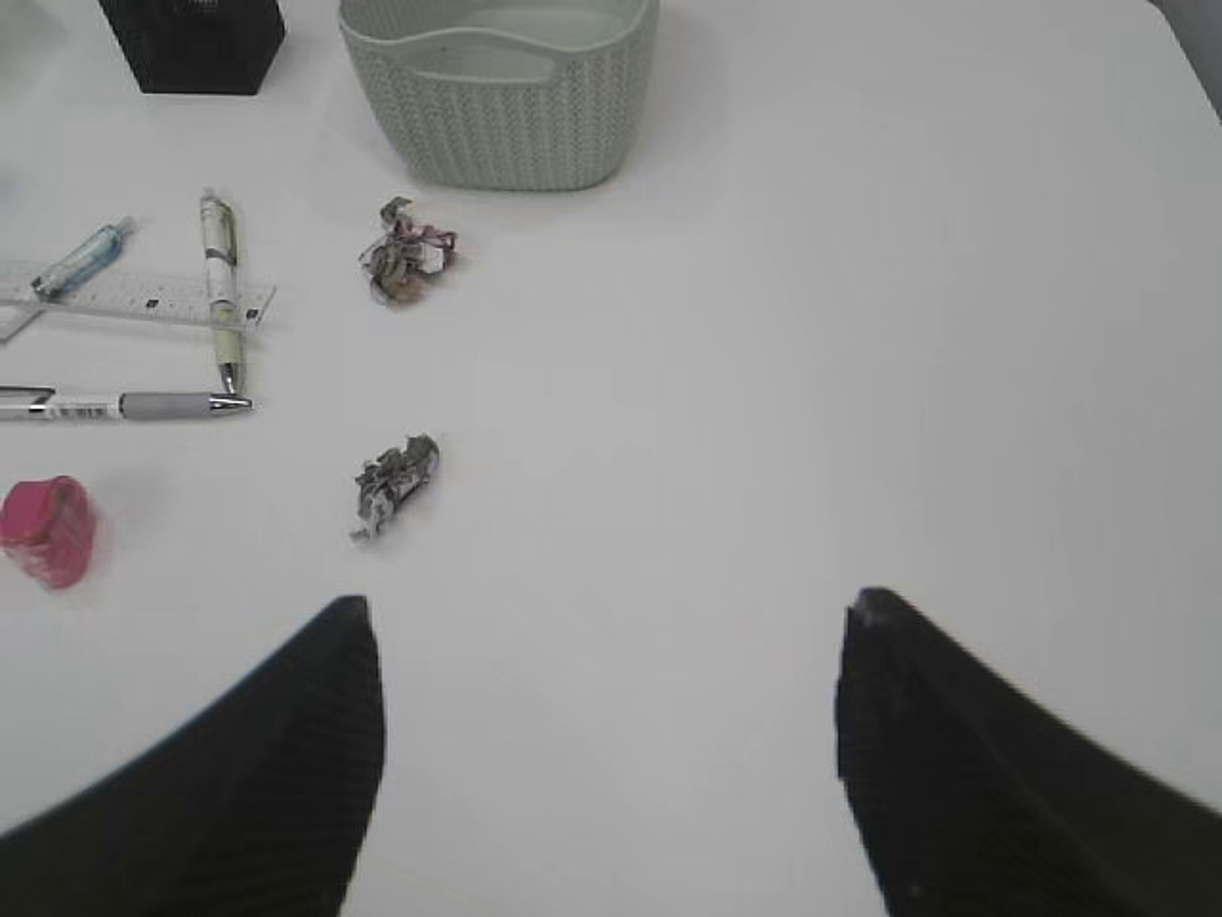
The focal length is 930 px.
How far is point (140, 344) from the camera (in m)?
0.454
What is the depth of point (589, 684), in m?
0.349
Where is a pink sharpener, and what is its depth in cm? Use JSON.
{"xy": [44, 530], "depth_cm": 36.0}
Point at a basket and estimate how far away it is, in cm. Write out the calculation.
Pixel: (501, 86)
Edge pixels: (365, 96), (644, 96)
Size in pixels = 644 − 365 = 279 px
Real size ≈ 14.1 cm
Depth = focal length × real size / size in pixels = 930 × 14.1 / 279 = 47.0 cm
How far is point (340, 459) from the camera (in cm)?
41.2
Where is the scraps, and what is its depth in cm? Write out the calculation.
Pixel: (392, 476)
Edge pixels: (357, 515), (428, 438)
Size in pixels = √((428 − 357)² + (515 − 438)²) = 105 px
Real size ≈ 4.6 cm
Depth = focal length × real size / size in pixels = 930 × 4.6 / 105 = 40.7 cm
